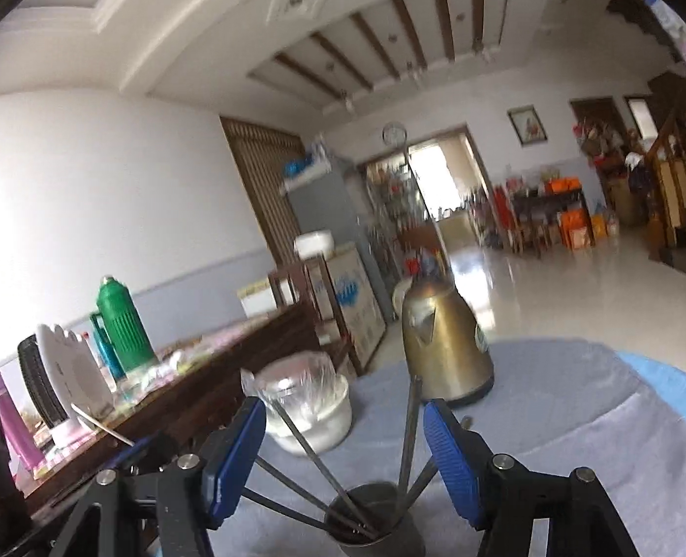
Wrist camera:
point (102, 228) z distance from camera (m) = 1.3
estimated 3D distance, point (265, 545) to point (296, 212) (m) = 3.0
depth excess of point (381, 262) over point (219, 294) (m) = 1.1
